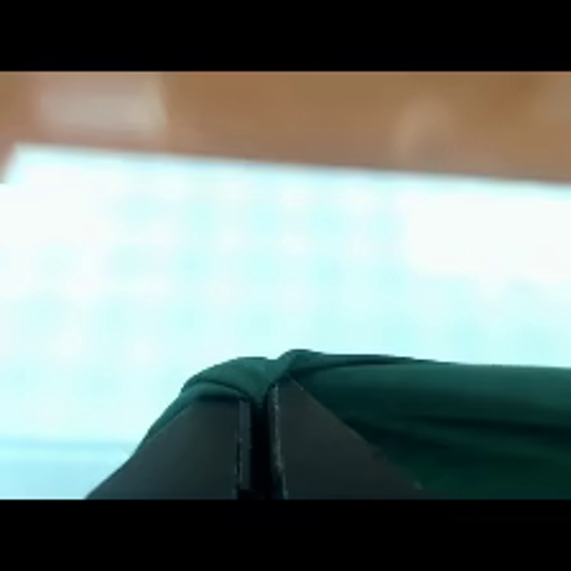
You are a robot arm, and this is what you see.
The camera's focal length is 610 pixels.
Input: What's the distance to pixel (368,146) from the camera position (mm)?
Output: Around 763mm
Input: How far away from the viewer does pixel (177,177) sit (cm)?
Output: Around 73.3cm
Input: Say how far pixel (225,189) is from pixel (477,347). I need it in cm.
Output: Around 33.8cm
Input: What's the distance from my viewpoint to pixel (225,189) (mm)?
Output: Around 730mm
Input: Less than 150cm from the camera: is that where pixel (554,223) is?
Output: Yes
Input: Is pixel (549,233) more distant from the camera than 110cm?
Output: No
